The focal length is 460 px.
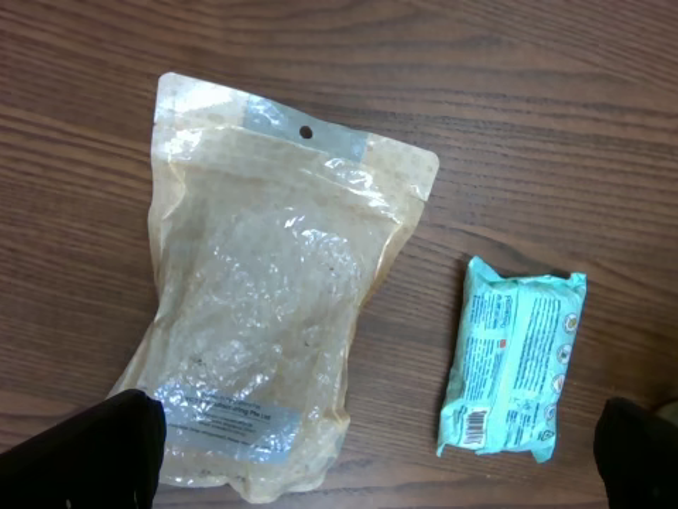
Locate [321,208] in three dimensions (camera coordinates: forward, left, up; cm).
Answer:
(25.5, 0.9, 2.5)

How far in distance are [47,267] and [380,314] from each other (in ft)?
0.653

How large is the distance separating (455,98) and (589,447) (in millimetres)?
256

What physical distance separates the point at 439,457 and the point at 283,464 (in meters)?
0.107

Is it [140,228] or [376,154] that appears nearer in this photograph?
[376,154]

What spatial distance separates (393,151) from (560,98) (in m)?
0.124

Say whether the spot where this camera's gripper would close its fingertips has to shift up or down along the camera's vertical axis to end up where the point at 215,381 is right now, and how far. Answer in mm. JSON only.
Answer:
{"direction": "down", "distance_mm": 34}

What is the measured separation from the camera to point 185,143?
25.2 cm

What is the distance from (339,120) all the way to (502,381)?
0.189m

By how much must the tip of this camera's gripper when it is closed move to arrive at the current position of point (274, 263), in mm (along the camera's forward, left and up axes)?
(155, 40, 29)

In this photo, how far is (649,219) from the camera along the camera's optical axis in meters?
0.296

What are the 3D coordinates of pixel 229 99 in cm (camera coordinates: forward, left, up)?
(25.0, 5.8, 8.3)

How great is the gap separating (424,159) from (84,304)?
0.217 metres

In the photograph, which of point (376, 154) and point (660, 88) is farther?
point (660, 88)

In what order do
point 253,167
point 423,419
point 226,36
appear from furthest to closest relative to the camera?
1. point 423,419
2. point 226,36
3. point 253,167

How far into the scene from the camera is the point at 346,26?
0.277m

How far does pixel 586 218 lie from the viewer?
0.964 feet

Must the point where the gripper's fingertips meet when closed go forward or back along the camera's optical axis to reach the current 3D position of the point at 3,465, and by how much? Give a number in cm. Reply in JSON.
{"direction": "back", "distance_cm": 2.9}

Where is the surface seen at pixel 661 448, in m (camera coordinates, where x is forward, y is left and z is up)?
(0.071, -0.053, -0.032)

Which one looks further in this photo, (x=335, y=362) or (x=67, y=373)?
(x=67, y=373)

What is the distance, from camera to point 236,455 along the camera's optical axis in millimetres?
258

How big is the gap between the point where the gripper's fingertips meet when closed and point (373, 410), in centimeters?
21.3

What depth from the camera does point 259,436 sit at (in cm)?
25.8

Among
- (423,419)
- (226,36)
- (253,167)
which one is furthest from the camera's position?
(423,419)

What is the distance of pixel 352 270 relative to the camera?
0.842 feet

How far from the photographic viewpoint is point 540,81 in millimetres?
285

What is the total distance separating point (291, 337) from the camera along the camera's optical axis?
25.5 cm
